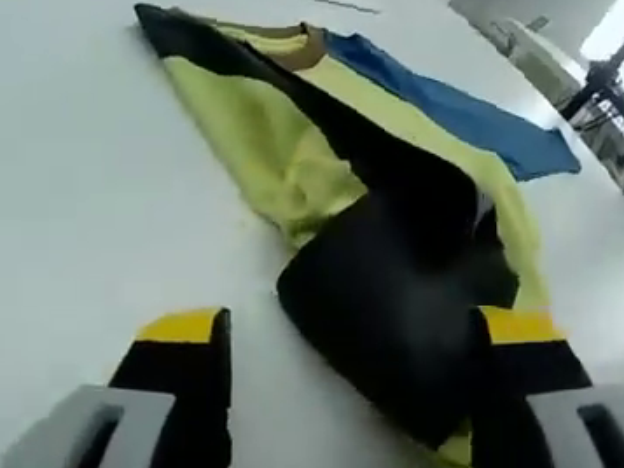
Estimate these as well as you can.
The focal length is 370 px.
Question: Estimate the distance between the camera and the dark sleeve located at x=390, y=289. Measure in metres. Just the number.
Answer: 0.13

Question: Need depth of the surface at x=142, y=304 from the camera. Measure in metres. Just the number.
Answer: 0.12

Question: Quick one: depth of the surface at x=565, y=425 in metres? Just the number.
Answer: 0.05

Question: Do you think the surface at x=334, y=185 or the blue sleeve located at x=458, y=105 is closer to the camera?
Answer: surface at x=334, y=185

